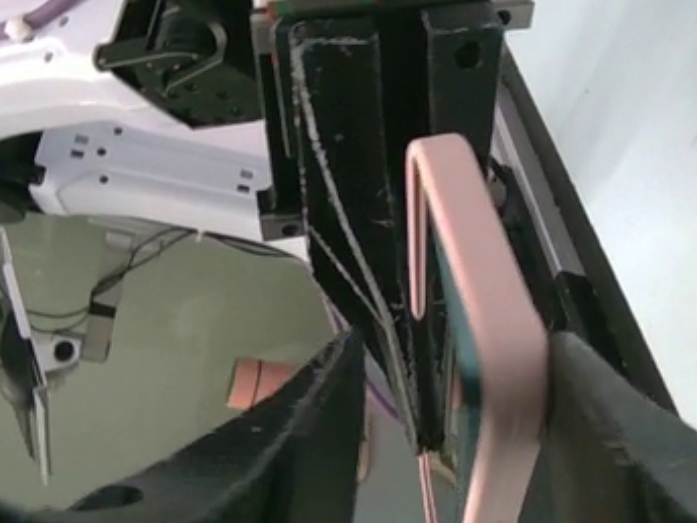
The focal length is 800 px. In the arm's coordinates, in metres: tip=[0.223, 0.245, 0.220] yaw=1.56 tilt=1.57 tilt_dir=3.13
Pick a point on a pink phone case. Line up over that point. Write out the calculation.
Pink phone case: at (448, 197)
Where the gripper would land: (458, 343)
Gap right in the picture ≈ 0.010 m
Gap up in the picture ≈ 0.026 m
Picture right, in the arm's axes = (cos(yaw), sin(yaw)) = (cos(1.56), sin(1.56)) = (0.011, 1.000)
Picture up, in the arm's axes = (-sin(yaw), cos(yaw)) = (-1.000, 0.011)
Move = gap right × picture right + gap up × picture up = 0.010 × (0.011, 1.000) + 0.026 × (-1.000, 0.011) = (-0.026, 0.010) m
New position = tip + move = (0.223, 0.245) + (-0.026, 0.010) = (0.197, 0.255) m
Length of the move = √((-0.026)² + 0.010²) = 0.028 m
Lined up before the move (within 0.02 m)? 0.028 ≥ 0.02, so no
